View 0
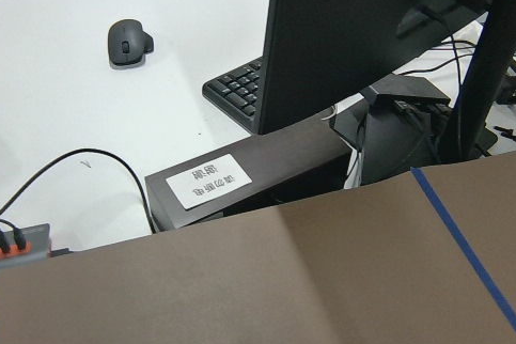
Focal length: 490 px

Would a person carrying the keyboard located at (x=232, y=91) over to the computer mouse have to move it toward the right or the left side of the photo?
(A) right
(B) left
B
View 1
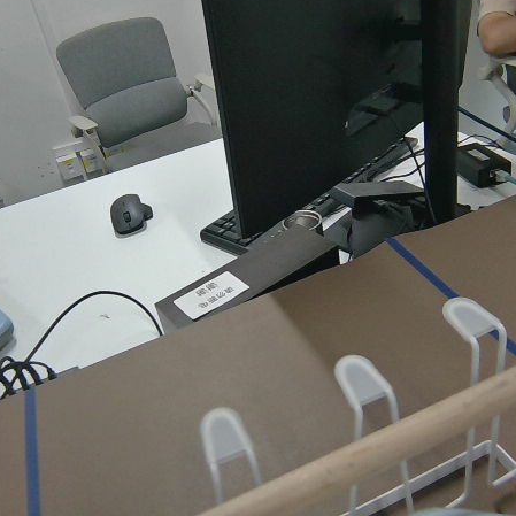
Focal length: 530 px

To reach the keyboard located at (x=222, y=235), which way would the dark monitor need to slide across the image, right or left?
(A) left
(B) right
A
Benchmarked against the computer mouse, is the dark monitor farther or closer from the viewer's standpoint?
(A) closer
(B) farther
A
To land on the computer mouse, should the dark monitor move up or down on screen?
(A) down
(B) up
A
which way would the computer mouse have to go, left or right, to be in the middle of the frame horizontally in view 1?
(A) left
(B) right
B
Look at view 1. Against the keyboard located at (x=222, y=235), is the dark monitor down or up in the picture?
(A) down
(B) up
B
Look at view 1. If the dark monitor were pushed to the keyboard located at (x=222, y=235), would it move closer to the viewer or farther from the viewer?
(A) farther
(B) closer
A
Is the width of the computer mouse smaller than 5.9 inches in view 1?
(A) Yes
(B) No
A
